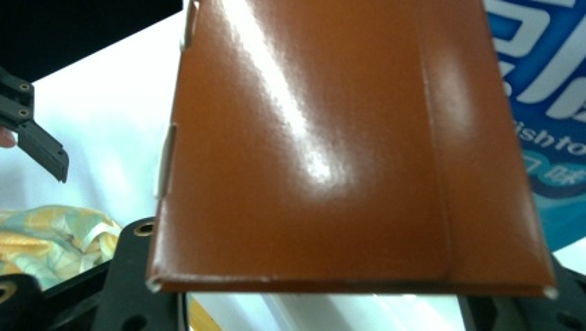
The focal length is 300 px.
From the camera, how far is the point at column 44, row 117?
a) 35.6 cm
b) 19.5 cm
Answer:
a) 35.6 cm
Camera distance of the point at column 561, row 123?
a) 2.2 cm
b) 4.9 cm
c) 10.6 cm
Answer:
c) 10.6 cm
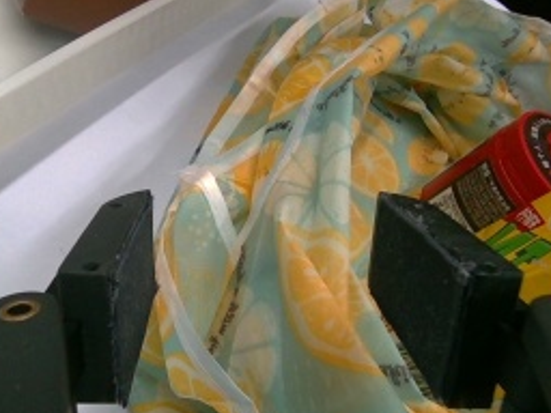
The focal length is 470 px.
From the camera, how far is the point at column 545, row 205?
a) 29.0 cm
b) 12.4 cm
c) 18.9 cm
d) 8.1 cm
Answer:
c) 18.9 cm
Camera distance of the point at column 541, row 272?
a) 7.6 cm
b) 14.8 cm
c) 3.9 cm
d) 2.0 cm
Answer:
b) 14.8 cm
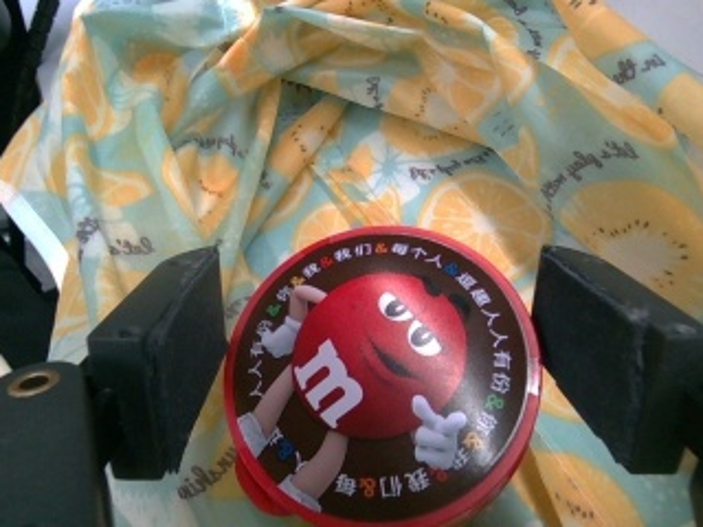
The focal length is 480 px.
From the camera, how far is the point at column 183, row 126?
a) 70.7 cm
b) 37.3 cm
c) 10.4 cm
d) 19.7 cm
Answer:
d) 19.7 cm
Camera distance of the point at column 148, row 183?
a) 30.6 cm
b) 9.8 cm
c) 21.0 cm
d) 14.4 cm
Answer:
d) 14.4 cm
